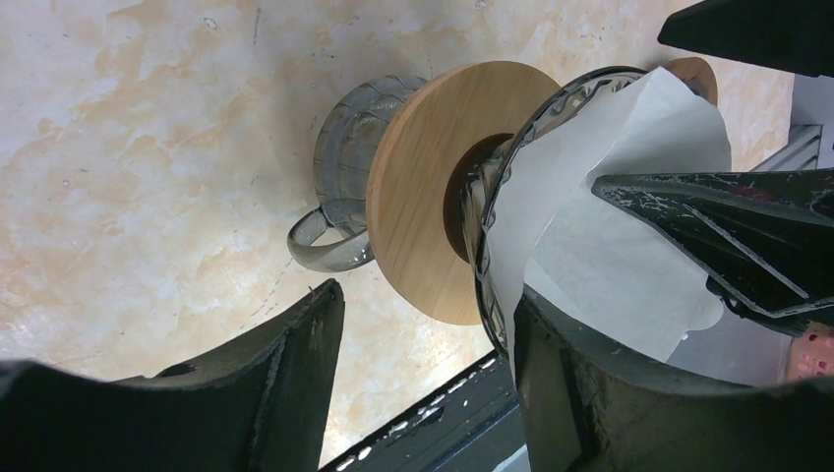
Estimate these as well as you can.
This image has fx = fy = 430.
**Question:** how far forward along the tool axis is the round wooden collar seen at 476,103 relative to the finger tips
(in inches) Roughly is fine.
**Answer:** 3 inches

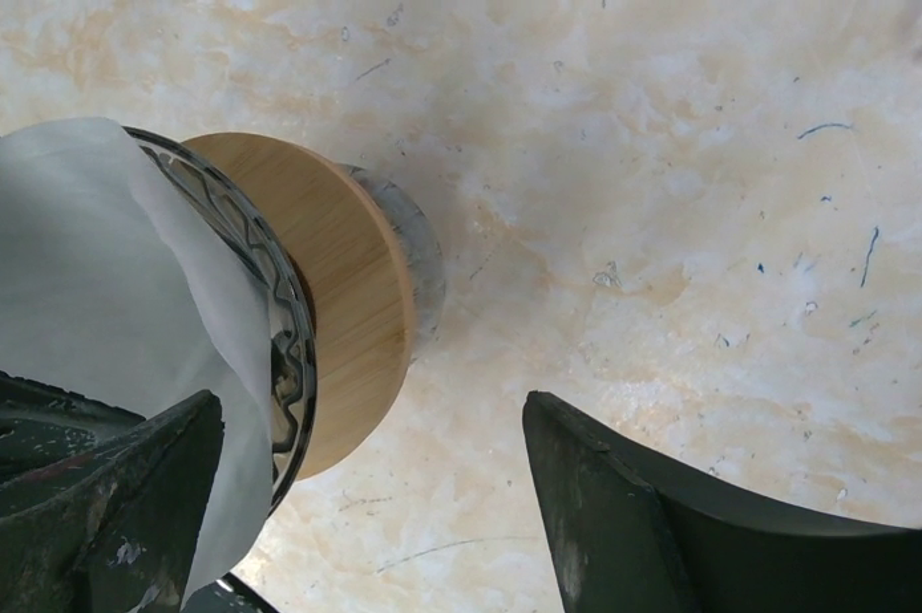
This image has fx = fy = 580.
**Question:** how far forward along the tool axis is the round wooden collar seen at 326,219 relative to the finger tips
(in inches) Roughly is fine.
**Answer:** 2 inches

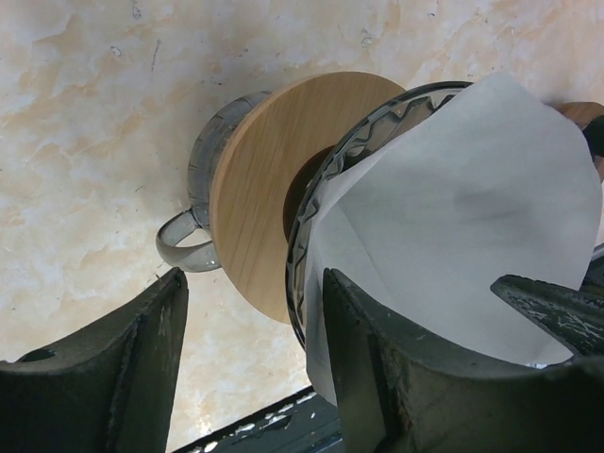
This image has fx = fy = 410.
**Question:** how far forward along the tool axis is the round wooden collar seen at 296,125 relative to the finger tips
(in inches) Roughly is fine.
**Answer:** 2 inches

